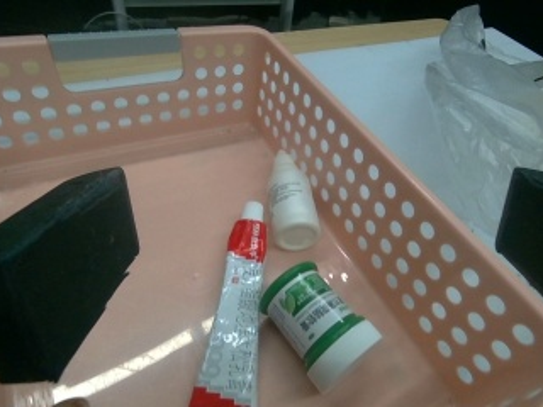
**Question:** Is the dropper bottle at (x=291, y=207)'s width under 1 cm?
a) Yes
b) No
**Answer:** b

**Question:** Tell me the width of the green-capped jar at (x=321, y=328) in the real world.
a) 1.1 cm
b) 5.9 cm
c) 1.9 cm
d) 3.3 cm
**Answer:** d

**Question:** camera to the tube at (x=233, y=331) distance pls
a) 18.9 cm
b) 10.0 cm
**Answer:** a

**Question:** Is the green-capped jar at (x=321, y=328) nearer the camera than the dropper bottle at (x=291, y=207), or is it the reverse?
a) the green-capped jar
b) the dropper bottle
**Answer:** a

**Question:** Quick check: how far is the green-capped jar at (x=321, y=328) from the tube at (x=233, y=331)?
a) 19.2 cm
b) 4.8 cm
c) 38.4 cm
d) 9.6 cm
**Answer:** b

